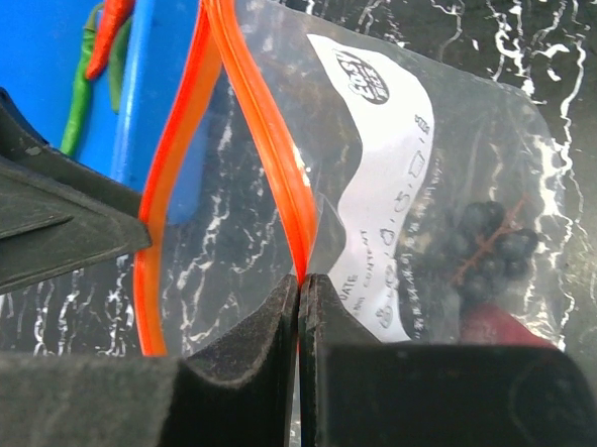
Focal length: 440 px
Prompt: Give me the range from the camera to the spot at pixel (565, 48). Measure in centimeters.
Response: 31.9 centimeters

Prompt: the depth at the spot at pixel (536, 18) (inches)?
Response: 13.2 inches

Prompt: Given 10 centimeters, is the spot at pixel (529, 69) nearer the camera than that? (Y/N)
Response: N

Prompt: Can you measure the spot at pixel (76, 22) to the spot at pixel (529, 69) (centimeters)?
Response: 59.1 centimeters

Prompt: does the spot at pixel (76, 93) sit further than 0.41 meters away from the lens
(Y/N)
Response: Y

